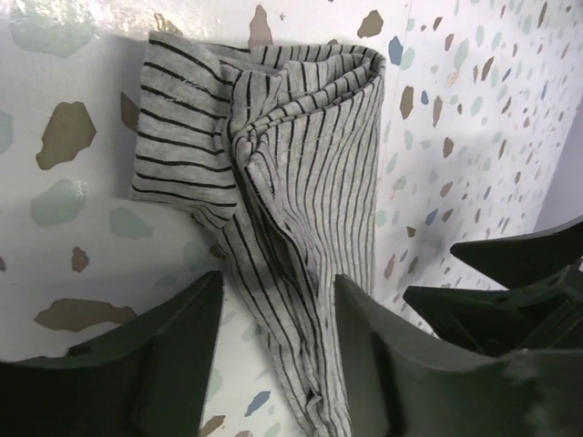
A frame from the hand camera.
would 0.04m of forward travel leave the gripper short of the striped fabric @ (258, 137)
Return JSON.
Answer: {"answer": false}
